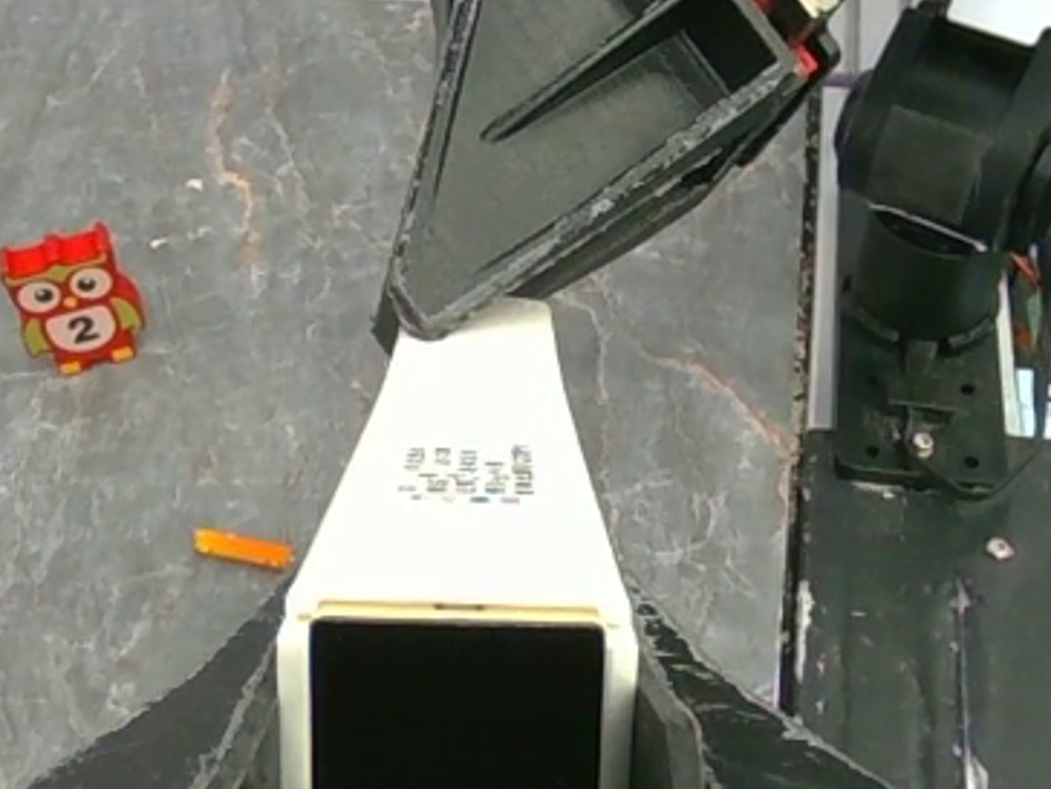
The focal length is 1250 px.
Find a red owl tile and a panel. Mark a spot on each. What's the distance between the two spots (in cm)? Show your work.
Red owl tile: at (70, 299), depth ≈ 55.6 cm
Panel: at (457, 741), depth ≈ 10.1 cm
Offset in the image plane ≈ 20.0 cm
Depth offset = 55.6 - 10.1 = 45.5 cm
Distance = √(offset in the image plane² + depth offset²) = √(20.0² + 45.5²) = 49.7 cm
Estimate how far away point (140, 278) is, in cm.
62.8
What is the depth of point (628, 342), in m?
0.58
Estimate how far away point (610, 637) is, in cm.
10.1
